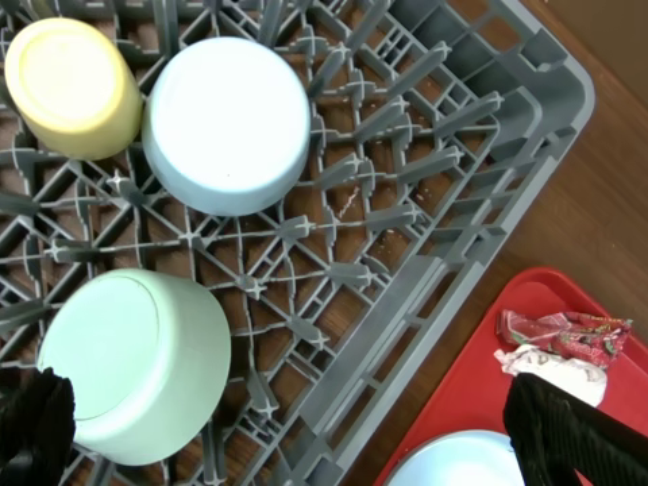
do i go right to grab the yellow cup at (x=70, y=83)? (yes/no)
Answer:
no
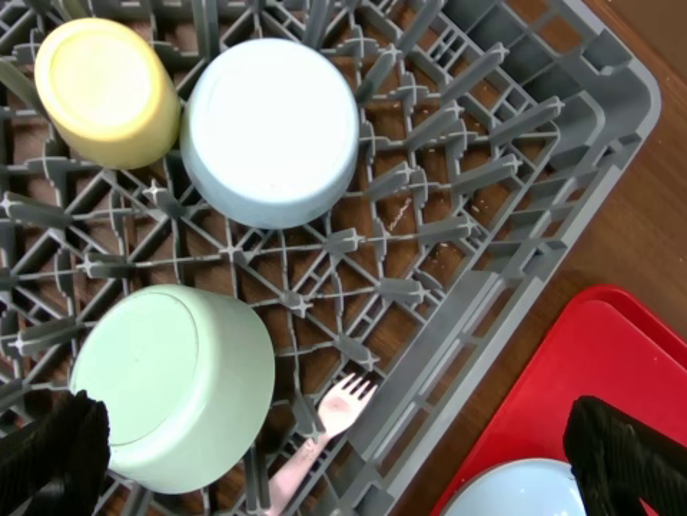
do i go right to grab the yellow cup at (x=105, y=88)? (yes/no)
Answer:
no
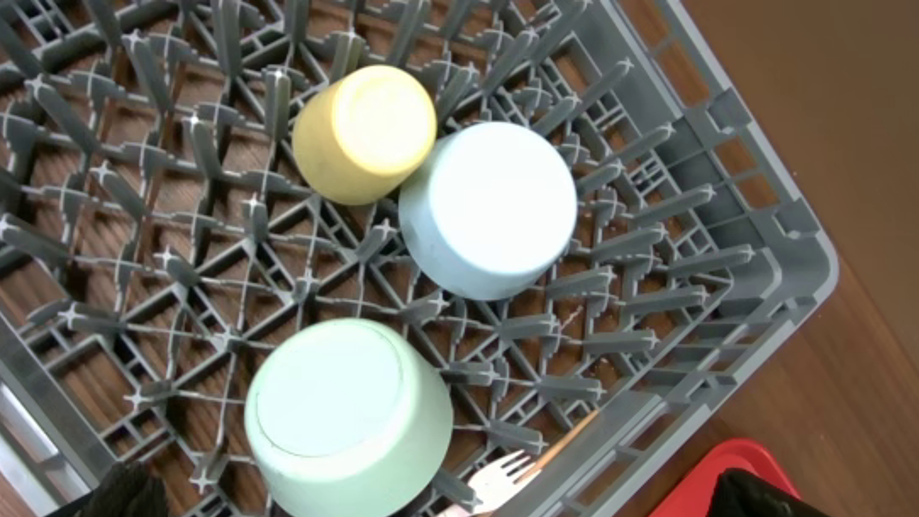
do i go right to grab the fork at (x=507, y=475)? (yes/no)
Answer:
yes
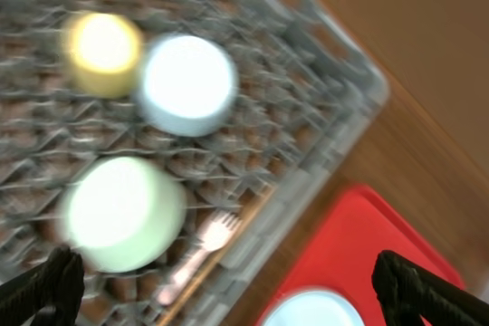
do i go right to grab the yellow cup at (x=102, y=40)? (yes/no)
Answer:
no
